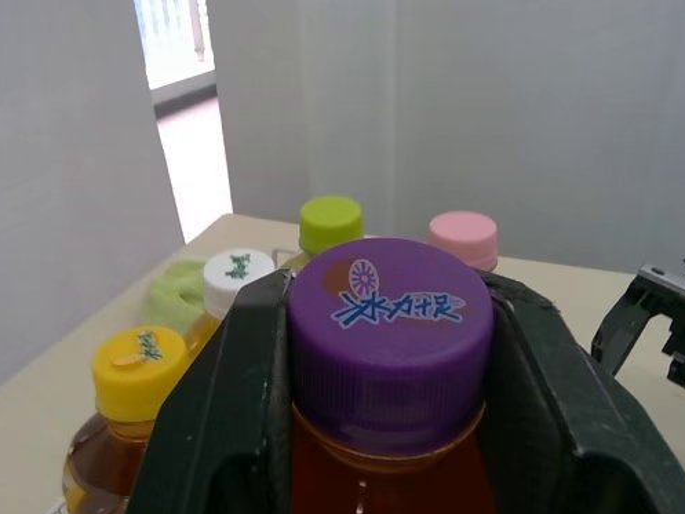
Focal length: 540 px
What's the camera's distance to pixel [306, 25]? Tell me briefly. 884 millimetres from the camera.
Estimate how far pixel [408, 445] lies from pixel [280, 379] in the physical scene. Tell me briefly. Around 21 millimetres, point to point.
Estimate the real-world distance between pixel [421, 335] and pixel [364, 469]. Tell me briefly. Approximately 23 millimetres.
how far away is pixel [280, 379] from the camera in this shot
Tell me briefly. Depth: 70 millimetres.
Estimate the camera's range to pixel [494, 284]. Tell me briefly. Around 87 millimetres.
